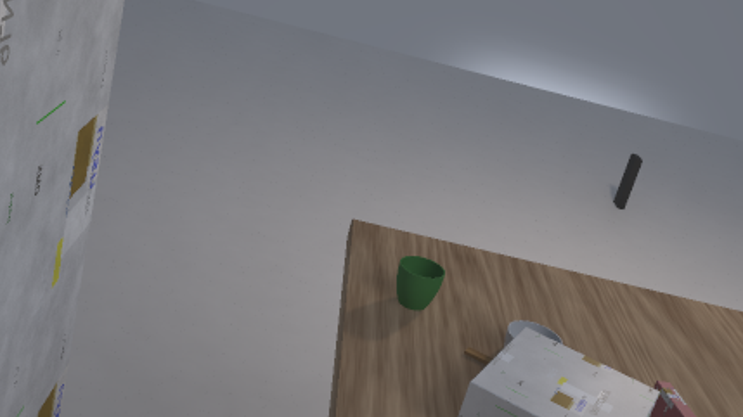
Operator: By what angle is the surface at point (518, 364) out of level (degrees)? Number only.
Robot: 0
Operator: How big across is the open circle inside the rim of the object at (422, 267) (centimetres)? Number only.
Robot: 5
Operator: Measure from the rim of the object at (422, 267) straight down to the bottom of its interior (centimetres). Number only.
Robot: 4
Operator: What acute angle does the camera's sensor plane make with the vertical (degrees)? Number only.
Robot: 22
